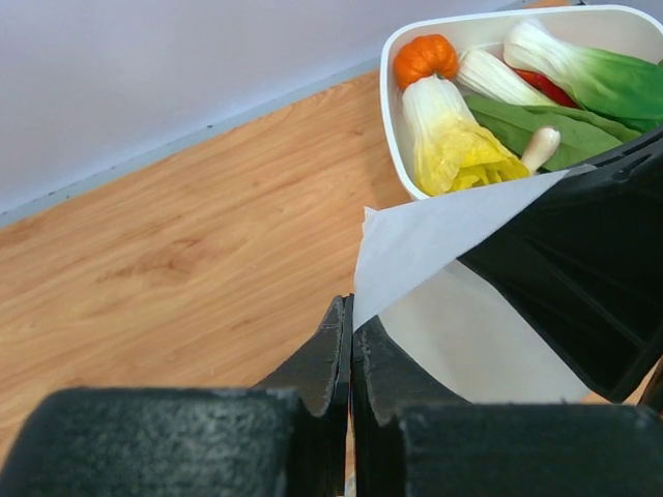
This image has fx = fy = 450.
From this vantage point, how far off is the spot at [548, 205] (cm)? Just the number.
11.8
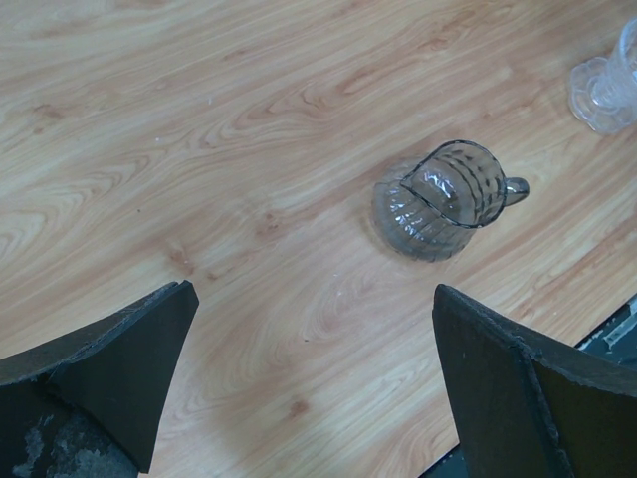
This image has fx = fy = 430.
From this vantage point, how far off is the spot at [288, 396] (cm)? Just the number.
38.3
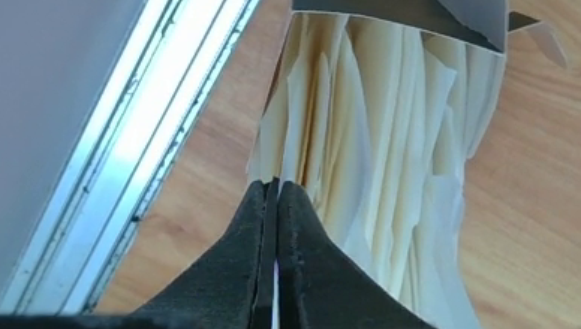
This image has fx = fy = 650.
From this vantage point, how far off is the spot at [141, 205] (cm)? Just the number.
34.5
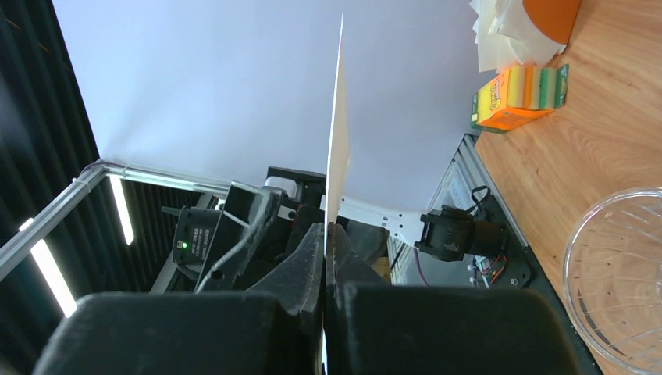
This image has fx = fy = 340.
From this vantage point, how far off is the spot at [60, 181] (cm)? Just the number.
229.1
